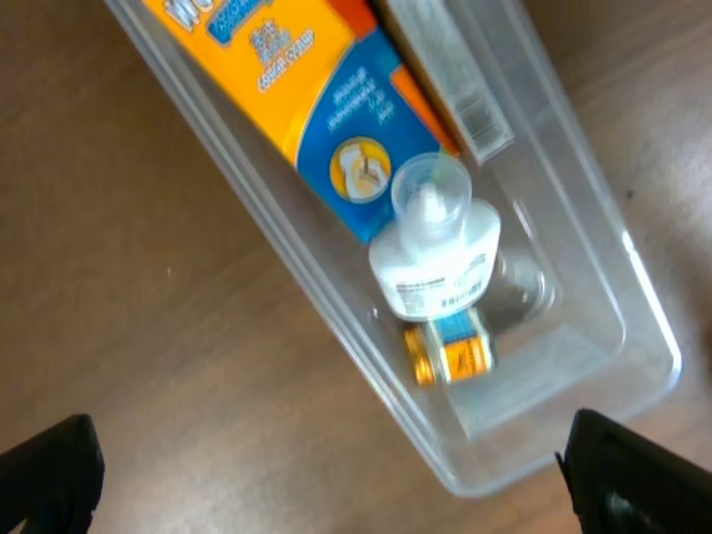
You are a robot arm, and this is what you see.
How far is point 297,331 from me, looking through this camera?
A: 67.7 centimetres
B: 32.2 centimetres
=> B: 32.2 centimetres
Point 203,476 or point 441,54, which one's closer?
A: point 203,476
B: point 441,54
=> B: point 441,54
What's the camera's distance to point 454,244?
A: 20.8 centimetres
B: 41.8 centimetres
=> A: 20.8 centimetres
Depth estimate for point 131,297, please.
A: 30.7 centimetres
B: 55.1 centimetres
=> A: 30.7 centimetres
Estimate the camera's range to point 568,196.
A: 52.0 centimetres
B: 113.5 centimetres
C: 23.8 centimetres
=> C: 23.8 centimetres
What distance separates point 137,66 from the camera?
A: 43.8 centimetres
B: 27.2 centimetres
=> B: 27.2 centimetres
